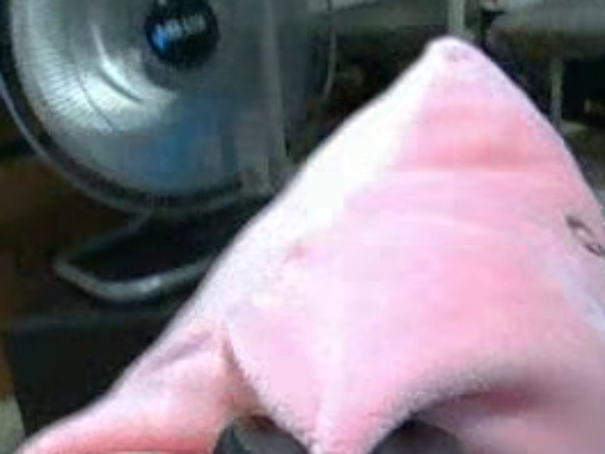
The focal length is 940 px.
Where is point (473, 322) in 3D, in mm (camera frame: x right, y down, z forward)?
(19, 11, 107)

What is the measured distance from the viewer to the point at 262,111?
47.12 inches

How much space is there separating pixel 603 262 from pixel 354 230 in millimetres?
75

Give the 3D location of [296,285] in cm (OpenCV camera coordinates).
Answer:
(-0.1, 0.8, 11.9)

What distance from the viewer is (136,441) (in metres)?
0.13

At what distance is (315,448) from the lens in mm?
81

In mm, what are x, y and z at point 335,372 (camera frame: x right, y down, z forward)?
(3, 14, 91)

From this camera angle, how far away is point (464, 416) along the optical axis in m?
0.10

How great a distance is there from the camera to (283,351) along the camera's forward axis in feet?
0.32

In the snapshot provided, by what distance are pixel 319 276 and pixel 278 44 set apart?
43.17 inches

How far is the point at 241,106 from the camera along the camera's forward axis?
1184mm

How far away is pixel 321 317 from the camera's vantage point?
0.347 ft

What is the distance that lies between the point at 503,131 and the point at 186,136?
0.96 m

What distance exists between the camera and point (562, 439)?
10.9 centimetres

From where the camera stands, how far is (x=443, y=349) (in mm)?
98

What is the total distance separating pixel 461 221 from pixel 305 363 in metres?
0.06

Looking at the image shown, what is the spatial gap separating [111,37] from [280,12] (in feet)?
0.70
